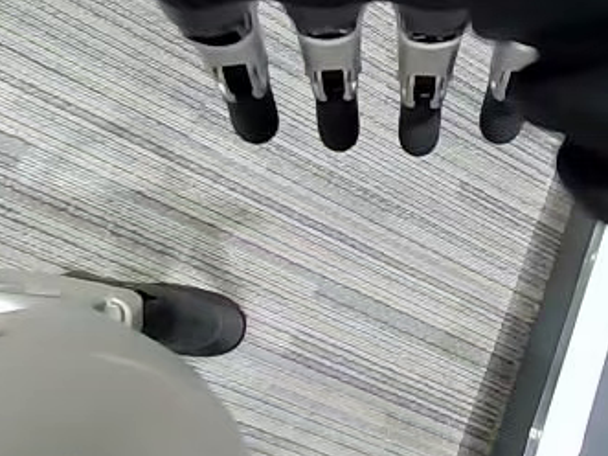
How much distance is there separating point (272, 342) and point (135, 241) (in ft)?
0.566

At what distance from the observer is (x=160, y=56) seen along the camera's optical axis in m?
0.626

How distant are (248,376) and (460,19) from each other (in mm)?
552

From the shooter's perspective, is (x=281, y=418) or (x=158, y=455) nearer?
(x=158, y=455)

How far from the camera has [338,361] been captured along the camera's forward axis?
642 mm

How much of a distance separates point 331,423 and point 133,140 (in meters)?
0.362

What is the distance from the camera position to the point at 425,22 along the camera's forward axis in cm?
12.2

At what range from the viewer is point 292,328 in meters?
0.636

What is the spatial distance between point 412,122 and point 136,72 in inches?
19.92

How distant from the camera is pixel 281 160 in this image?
642 millimetres

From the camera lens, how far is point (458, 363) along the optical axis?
2.187ft

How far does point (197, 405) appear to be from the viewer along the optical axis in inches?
7.35

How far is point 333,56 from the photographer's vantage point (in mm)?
158

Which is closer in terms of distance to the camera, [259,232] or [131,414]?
[131,414]

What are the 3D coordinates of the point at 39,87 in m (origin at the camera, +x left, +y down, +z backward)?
(0.248, -0.137, -0.606)

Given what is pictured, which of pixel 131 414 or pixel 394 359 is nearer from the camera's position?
pixel 131 414

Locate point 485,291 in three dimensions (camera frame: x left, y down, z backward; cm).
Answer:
(-22.3, 7.8, -67.8)

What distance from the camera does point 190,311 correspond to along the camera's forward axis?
58.3 cm

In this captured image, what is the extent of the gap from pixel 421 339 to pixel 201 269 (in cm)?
25.8

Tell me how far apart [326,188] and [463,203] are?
17.2 centimetres

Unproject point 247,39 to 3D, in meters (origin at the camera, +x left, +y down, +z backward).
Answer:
(0.013, -0.046, -0.144)
